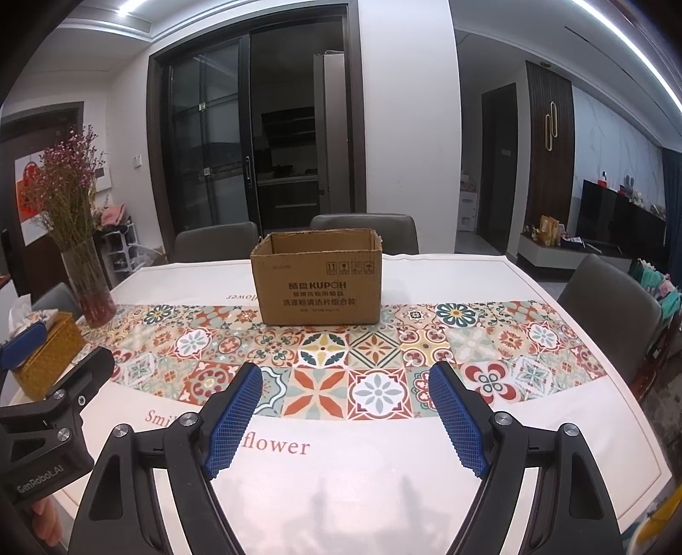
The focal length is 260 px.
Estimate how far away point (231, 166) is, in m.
1.523
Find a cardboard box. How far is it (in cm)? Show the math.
Pixel: (313, 278)
Opposite edges: (254, 279), (381, 276)
Size in the image = √((381 − 254)² + (279 − 276)²) = 127 px
True size ≈ 22.8 cm
Distance from the camera = focal length × true size ÷ size in the image = 260 × 22.8 ÷ 127 = 46.7 cm
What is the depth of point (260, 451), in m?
0.279
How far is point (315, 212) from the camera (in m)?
3.484
